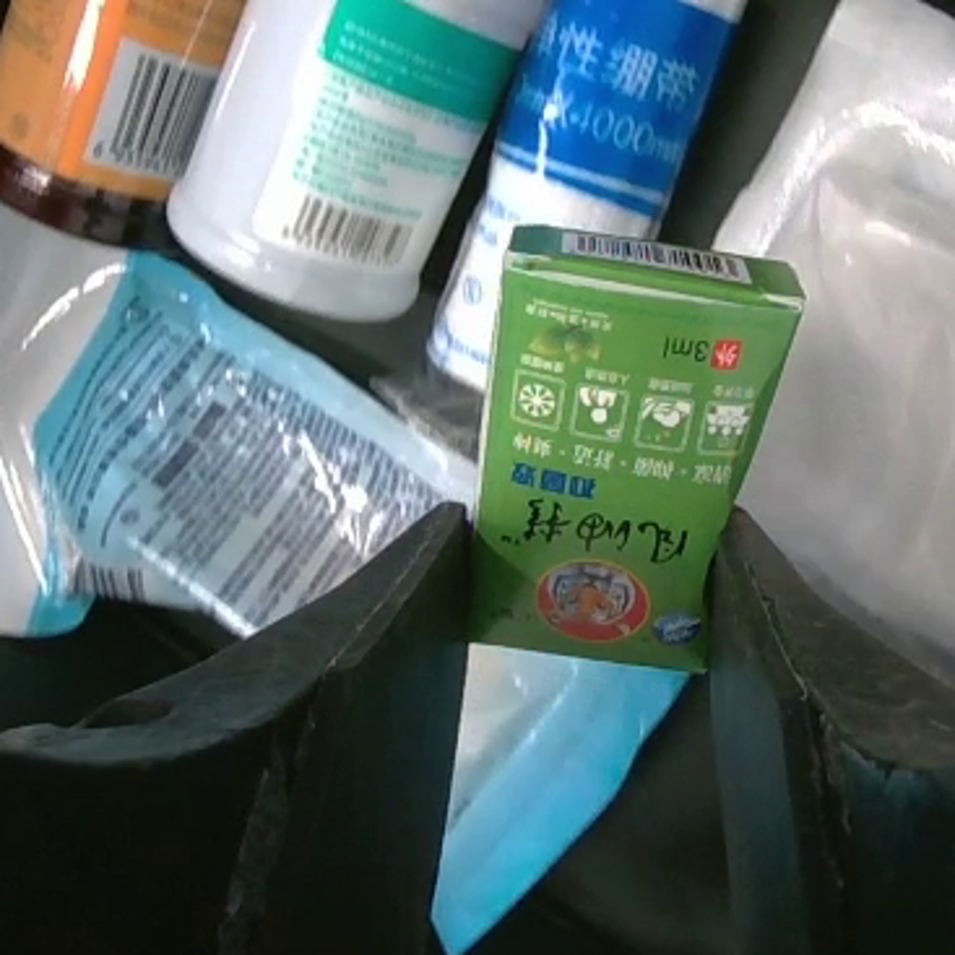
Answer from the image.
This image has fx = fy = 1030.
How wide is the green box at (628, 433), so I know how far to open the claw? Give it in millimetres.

approx. 33 mm

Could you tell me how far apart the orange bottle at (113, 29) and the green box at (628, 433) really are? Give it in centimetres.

approx. 11.7 cm

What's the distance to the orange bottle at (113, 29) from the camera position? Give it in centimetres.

approx. 17.0 cm

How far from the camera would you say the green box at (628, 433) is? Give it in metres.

approx. 0.124 m

